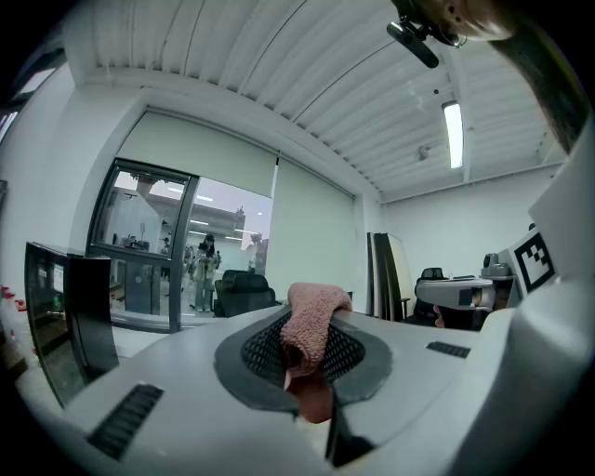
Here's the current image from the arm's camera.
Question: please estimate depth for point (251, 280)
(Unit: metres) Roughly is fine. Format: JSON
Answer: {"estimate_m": 1.2}

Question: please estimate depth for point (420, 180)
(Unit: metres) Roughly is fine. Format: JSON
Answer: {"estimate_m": 2.3}

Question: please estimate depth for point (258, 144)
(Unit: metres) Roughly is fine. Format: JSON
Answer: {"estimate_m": 1.5}

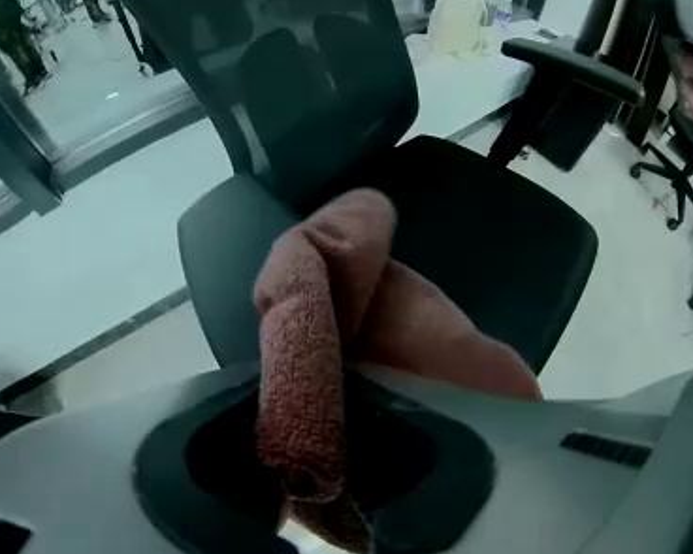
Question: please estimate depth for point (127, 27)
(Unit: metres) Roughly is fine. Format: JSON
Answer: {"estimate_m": 0.4}

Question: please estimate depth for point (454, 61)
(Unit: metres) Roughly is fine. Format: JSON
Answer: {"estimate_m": 0.8}

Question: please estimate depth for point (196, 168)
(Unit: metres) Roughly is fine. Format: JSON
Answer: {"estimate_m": 0.6}

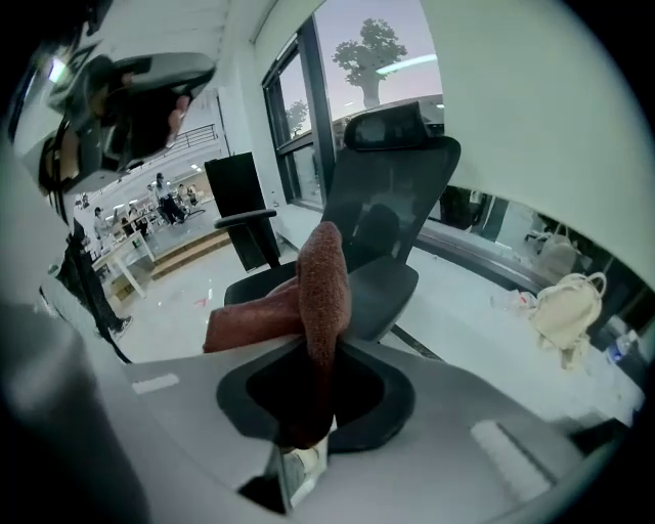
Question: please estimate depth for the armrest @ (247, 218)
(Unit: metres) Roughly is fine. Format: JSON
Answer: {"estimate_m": 0.5}

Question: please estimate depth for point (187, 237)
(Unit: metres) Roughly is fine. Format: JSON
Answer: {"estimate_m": 2.2}

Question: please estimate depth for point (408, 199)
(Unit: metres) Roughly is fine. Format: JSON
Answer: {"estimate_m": 0.4}

